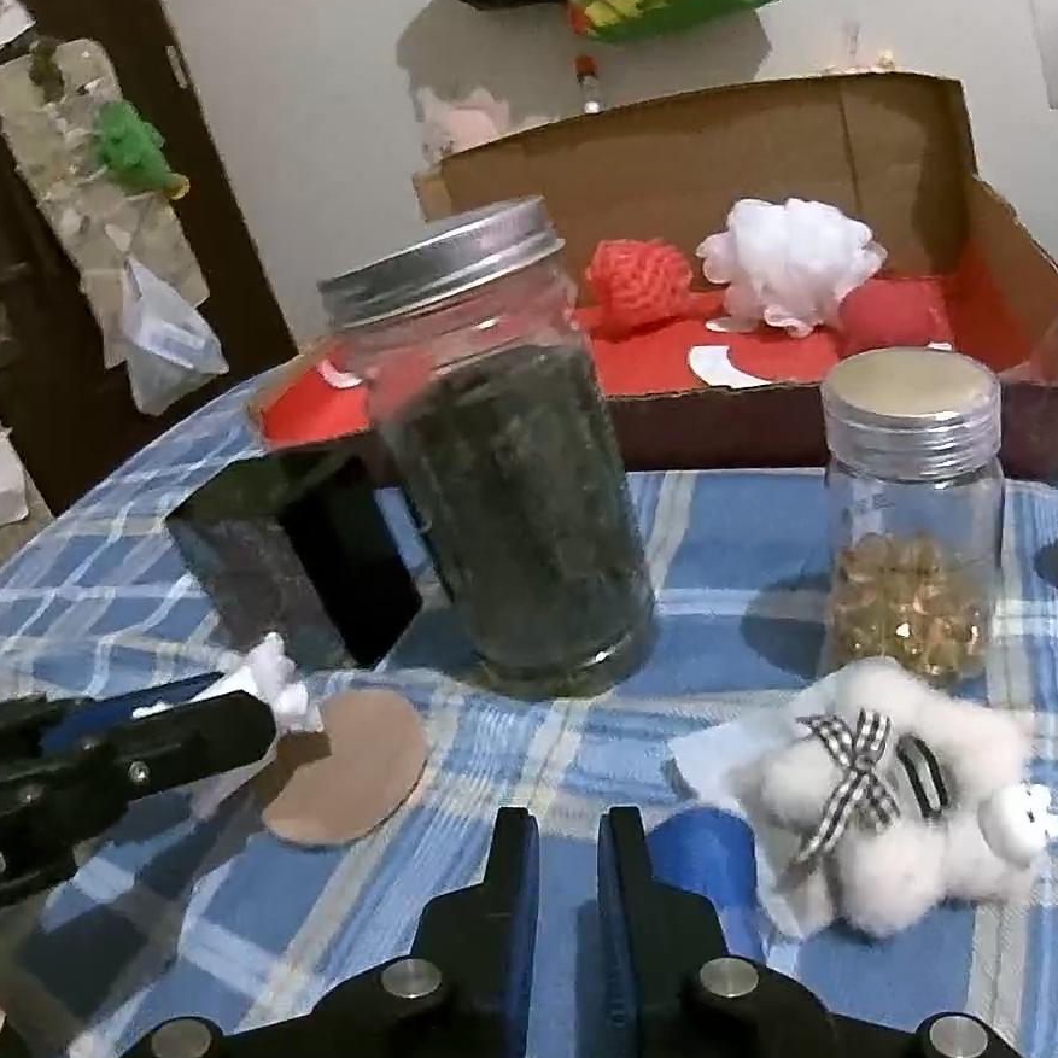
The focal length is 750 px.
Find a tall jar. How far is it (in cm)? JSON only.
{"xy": [469, 354], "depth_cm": 14.6}
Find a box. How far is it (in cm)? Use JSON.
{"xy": [884, 146], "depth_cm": 34.7}
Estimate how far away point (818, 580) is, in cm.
21.6
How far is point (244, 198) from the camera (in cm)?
147.6
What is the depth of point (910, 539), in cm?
14.6
